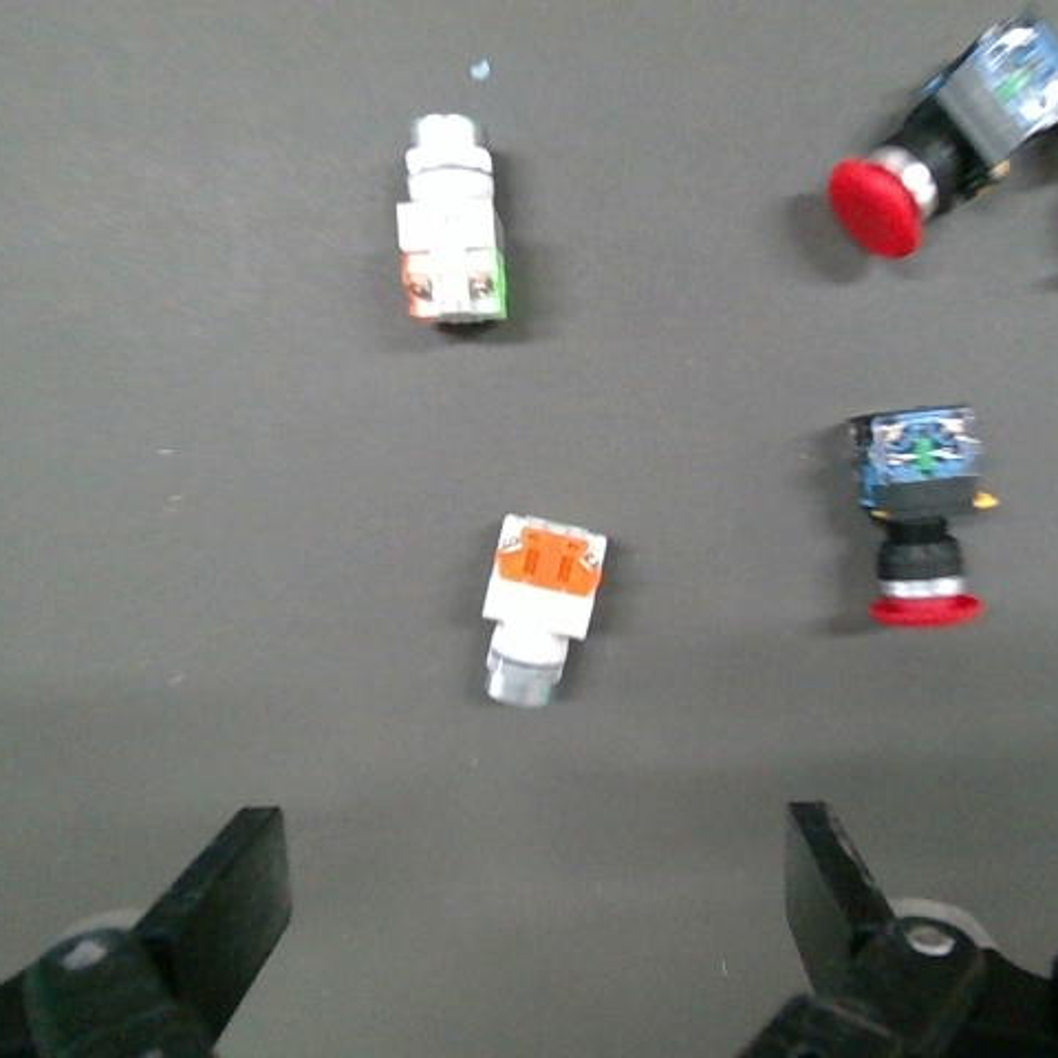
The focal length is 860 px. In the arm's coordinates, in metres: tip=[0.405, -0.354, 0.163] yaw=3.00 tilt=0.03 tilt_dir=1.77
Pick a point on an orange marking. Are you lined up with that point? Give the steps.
Orange marking: at (545, 560)
Where the gripper would land: (559, 668)
Gap right in the image ≈ -0.004 m
Gap up in the image ≈ 0.039 m
Image right, in the arm's axes = (cos(yaw), sin(yaw)) = (cos(3.00), sin(3.00)) = (-0.990, 0.141)
Image up, in the arm's axes = (-sin(yaw), cos(yaw)) = (-0.141, -0.990)
Move = gap right × image right + gap up × image up = -0.004 × (-0.990, 0.141) + 0.039 × (-0.141, -0.990) = (-0.002, -0.039) m
Goal = tip + move = (0.405, -0.354) + (-0.002, -0.039) = (0.403, -0.393) m
Distance to move = √((-0.002)² + (-0.039)²) = 0.039 m
Lined up (within 0.02 m)? 0.039 ≥ 0.02, so no
